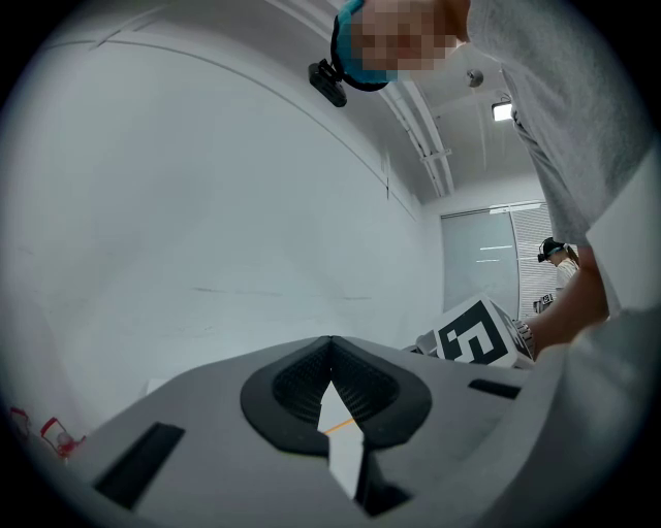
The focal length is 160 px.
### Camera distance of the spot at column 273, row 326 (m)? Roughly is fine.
0.57 meters

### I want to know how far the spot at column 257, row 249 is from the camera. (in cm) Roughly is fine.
55 centimeters

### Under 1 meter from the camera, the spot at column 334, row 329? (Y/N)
Y

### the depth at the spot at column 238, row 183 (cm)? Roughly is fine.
49 centimeters

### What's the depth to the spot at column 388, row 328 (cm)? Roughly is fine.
130 centimeters

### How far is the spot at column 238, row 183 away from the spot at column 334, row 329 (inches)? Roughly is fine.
33 inches

